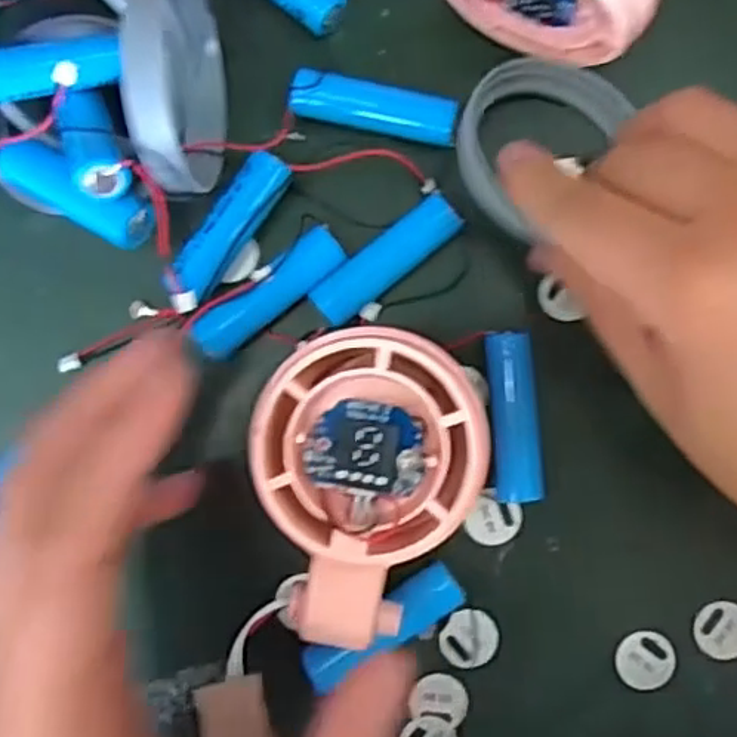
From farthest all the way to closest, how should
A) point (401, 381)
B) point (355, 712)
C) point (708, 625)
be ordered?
point (708, 625)
point (401, 381)
point (355, 712)

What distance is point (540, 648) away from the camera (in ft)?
0.818

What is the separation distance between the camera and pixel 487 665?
250 mm

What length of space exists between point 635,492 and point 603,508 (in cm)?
1.1

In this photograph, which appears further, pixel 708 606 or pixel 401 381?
pixel 708 606

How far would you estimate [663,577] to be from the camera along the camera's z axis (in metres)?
0.247

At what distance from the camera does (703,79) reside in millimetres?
268

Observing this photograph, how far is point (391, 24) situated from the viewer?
0.253 metres

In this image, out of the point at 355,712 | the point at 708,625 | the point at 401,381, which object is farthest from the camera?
the point at 708,625

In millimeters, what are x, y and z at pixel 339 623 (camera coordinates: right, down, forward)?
(-7, 65, 218)

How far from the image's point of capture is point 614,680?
24.8 cm

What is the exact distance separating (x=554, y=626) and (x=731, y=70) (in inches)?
7.44

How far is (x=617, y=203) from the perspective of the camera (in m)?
0.189

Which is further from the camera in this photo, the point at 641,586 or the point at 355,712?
the point at 641,586

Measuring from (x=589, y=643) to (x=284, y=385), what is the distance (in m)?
0.125

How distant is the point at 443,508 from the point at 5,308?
153 mm

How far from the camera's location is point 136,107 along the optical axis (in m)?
0.202

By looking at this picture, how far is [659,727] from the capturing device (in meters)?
0.248

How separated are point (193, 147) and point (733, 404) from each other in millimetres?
166

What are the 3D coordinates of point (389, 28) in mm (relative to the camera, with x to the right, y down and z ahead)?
(7, -107, 253)

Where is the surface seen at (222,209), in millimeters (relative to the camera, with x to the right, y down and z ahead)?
(-42, -47, 242)

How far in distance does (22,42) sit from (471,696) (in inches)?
9.27
